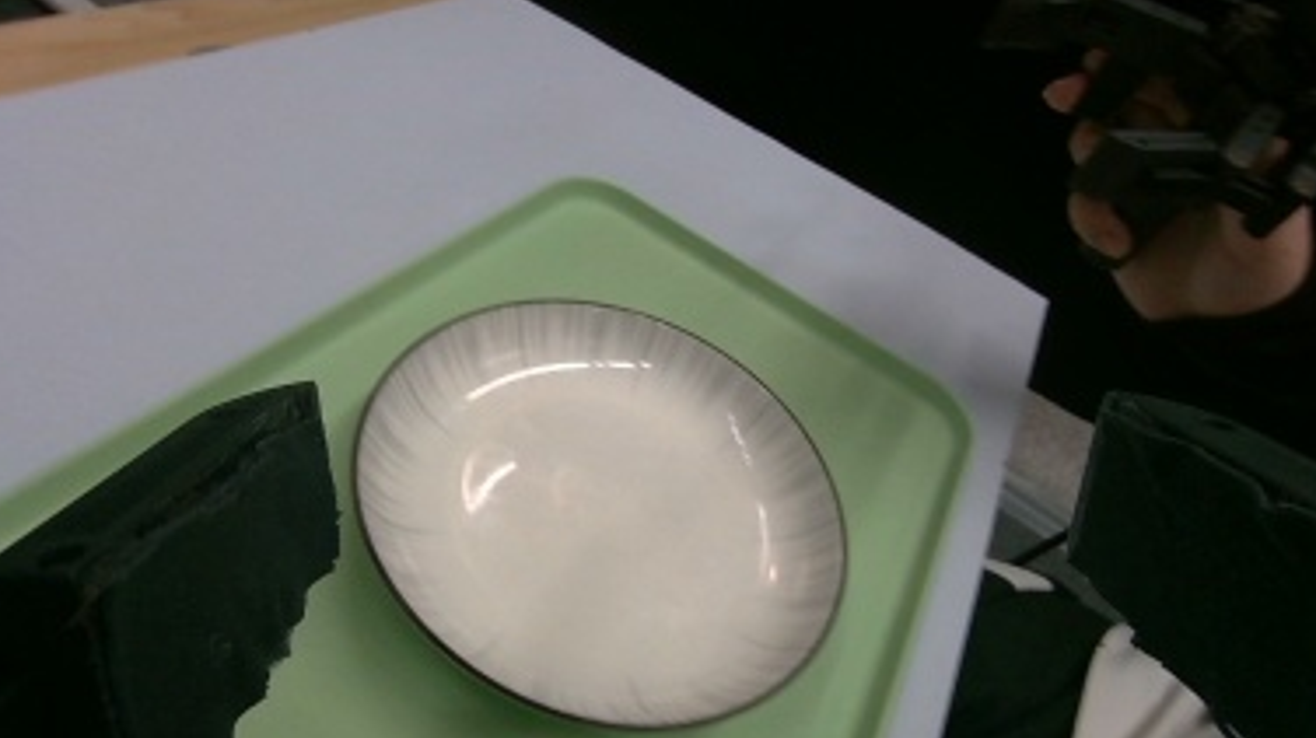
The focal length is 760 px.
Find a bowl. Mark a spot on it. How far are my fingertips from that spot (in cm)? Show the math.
Where the fingertips would meet: at (694, 439), depth ~ 11.4 cm
Bowl: at (600, 508), depth ~ 29.7 cm
Forward = object depth - fingertip depth = 29.7 - 11.4 = 18.3 cm
Right of the fingertips ~ -2.1 cm
Down from the fingertips ~ 3.9 cm
Distance = sqrt(forward**2 + right**2 + down**2) = sqrt(18.3**2 + (-2.1)**2 + 3.9**2) = 18.8 cm
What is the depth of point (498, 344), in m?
0.316
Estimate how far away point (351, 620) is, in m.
0.245
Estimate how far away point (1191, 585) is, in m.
0.071
